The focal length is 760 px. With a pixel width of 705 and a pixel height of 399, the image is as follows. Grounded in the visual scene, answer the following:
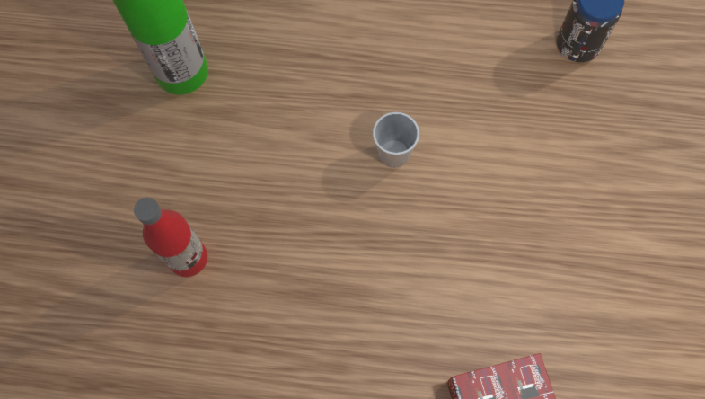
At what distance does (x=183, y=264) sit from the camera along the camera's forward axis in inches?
42.04

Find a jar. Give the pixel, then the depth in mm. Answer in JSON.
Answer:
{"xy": [590, 21], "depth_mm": 1131}

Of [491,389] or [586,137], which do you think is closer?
[491,389]

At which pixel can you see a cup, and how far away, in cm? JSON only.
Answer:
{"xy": [395, 138], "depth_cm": 118.9}

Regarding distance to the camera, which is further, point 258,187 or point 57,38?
point 57,38

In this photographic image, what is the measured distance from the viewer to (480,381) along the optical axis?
100.4 cm

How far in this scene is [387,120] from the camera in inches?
44.83

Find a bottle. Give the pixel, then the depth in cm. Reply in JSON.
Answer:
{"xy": [171, 238], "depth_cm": 98.4}

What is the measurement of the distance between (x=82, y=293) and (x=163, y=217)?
0.887ft

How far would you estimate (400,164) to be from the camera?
3.837 ft

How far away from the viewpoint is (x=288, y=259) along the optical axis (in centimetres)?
113.7

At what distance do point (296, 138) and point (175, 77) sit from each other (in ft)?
0.689

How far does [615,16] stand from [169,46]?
0.655 m

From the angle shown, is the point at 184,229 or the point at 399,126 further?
the point at 399,126

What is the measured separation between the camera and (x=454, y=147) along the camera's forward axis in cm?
119.2

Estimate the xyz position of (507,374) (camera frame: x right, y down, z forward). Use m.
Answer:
(0.205, 0.231, 1.006)

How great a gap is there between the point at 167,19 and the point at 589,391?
2.566 ft

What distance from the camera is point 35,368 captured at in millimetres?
1090

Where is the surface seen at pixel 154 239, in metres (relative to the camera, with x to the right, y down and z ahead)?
(-0.256, 0.052, 0.979)

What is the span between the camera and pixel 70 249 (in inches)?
45.19
